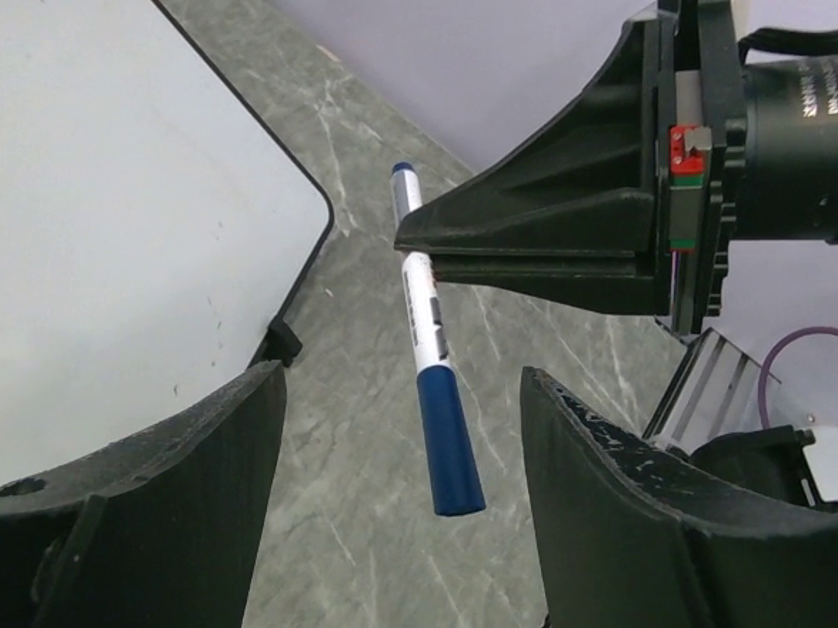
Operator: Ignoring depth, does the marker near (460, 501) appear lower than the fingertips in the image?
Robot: yes
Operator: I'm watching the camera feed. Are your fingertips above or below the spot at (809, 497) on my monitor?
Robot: above
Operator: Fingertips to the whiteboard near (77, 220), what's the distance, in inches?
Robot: 11 in
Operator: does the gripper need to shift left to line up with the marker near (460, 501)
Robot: no
